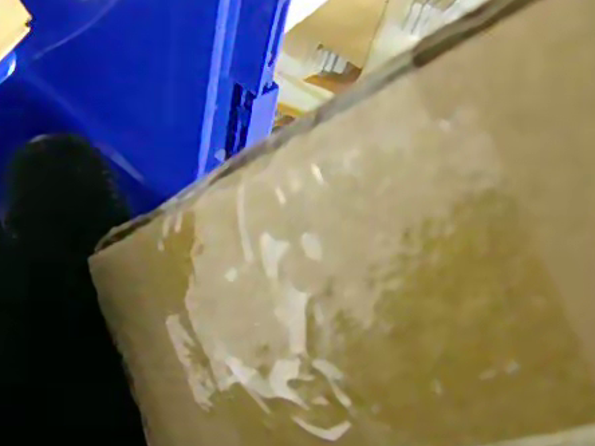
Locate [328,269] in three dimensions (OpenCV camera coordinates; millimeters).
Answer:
(4, 5, 81)

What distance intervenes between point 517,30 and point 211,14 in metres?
0.237

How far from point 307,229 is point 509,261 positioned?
24 mm

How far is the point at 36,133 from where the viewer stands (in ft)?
1.231

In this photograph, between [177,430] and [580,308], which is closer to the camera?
[580,308]

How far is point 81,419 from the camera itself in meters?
0.109

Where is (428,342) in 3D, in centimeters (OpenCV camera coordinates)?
(1.3, 1.2, 7.5)

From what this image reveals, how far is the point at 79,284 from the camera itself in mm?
110

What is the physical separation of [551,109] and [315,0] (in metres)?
0.683

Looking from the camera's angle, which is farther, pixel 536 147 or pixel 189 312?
pixel 189 312

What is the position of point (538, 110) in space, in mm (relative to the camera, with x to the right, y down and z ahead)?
(21, -10, 63)

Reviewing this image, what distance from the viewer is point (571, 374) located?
6.6cm

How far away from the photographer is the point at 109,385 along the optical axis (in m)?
0.110

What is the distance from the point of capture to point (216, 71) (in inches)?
12.04

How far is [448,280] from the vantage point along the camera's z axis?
7.2 cm

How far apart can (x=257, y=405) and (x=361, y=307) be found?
22 mm

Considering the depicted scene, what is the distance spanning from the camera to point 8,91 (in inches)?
15.05

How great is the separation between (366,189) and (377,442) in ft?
0.094

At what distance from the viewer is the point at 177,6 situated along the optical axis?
292 millimetres
